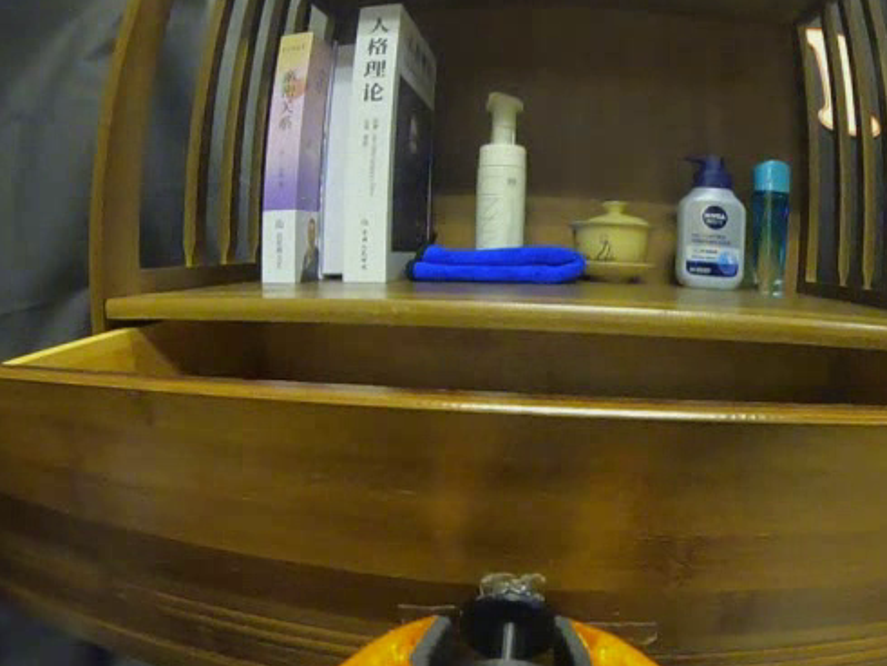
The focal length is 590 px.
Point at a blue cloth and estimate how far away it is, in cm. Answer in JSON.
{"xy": [540, 265], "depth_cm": 45.9}
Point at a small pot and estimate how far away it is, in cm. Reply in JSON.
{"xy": [612, 237], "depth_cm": 50.4}
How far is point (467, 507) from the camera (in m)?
0.157
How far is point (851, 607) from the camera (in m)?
0.164
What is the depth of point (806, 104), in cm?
50.9
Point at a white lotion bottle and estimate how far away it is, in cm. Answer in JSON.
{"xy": [498, 201], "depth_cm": 48.9}
